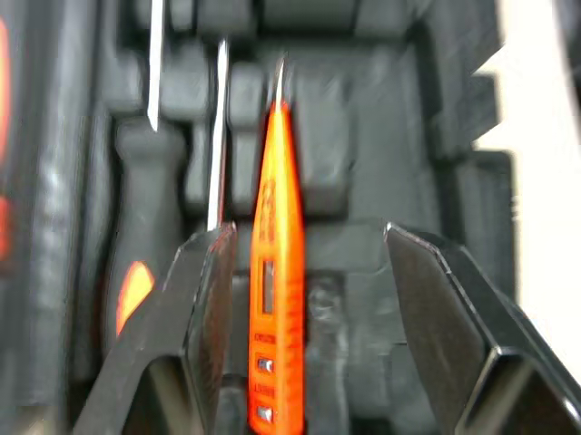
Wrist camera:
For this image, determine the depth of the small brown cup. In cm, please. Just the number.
not found

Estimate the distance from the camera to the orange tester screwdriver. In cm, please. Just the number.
11.4

